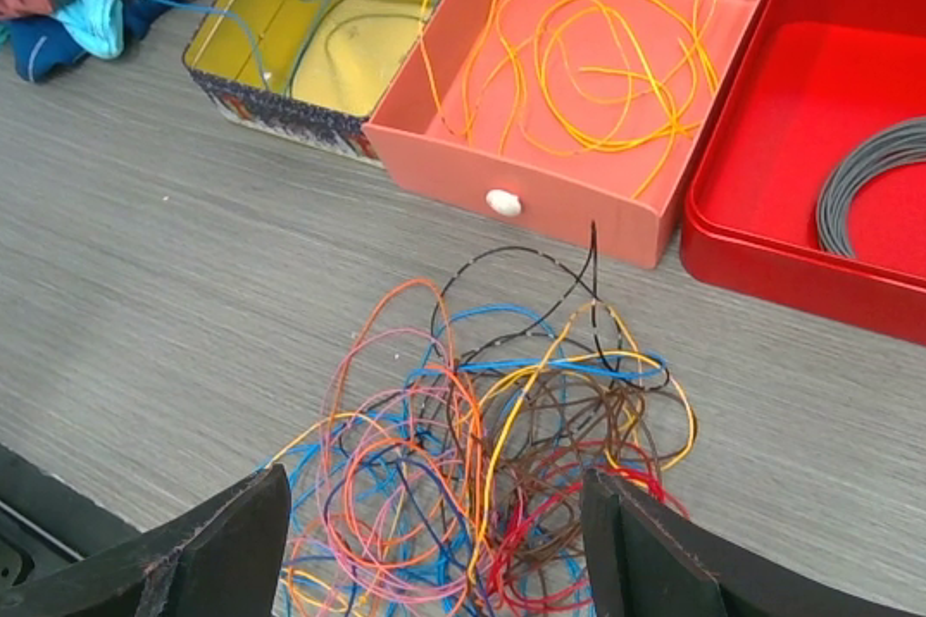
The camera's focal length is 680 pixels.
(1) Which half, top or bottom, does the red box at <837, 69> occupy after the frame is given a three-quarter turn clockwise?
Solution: Top.
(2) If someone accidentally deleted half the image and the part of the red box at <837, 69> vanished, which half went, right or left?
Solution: Right.
